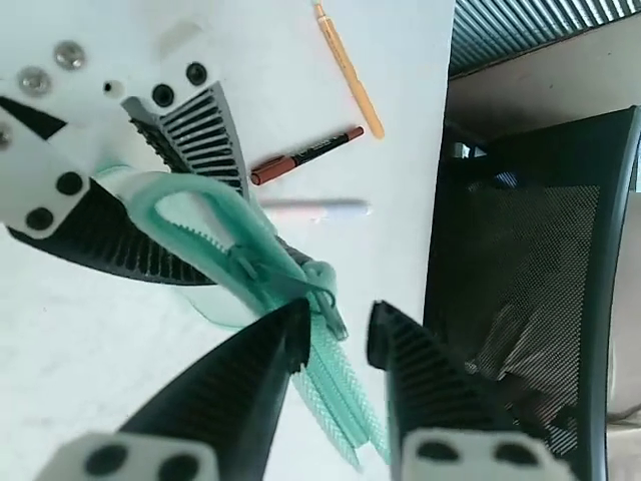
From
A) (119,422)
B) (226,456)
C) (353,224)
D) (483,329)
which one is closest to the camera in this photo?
(226,456)

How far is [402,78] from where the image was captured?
473mm

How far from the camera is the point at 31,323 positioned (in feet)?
0.839

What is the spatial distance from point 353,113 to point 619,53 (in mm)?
815

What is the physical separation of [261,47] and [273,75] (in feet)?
0.072

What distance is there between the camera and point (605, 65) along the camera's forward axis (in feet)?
3.204

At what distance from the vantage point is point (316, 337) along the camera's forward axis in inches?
5.95

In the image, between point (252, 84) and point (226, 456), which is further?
point (252, 84)

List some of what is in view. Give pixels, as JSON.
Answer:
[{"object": "black mesh chair", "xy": [522, 250]}]

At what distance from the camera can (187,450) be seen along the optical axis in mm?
72

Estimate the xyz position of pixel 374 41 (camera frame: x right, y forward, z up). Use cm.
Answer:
(4.3, 43.9, 19.3)

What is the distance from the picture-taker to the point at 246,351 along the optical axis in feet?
0.358

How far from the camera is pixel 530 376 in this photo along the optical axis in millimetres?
611

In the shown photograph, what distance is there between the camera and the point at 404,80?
1.561ft

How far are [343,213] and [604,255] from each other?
344 millimetres

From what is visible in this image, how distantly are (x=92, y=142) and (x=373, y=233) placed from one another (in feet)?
0.871

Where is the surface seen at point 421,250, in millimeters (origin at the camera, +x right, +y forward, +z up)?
(104, 516, -10)
